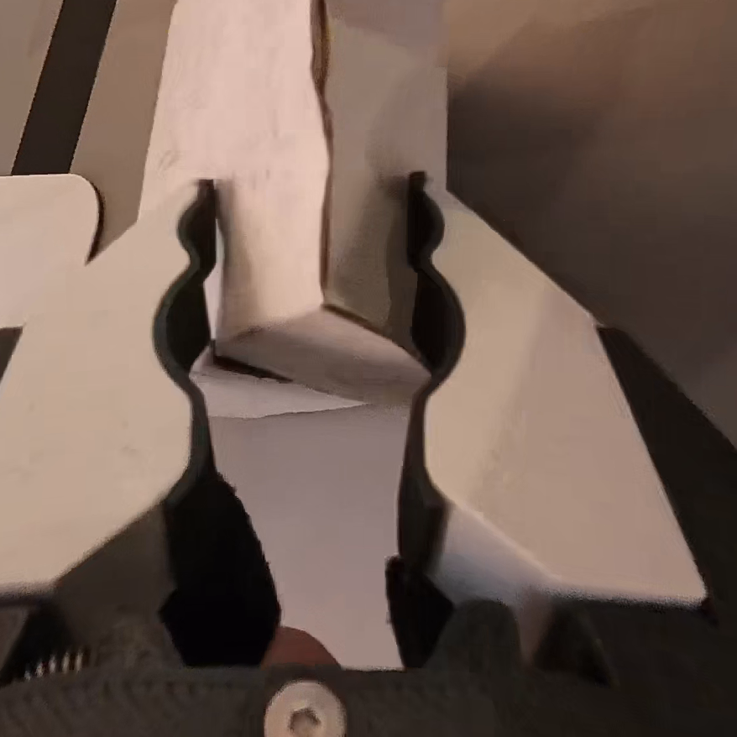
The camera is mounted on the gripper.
The distance from the camera to the white mailer box at (264, 52) comes out to 116 mm.
Between the spot at (222, 315) and the spot at (565, 441), the one that comes first in depth is the spot at (565, 441).
Given the spot at (729, 319) and the spot at (591, 10), the farther one from the lens is the spot at (591, 10).
Of the spot at (337, 175) and the spot at (640, 454), the one farther from the camera is the spot at (337, 175).
The estimated distance from the white mailer box at (264, 52) to the spot at (729, 319) is 134 mm.
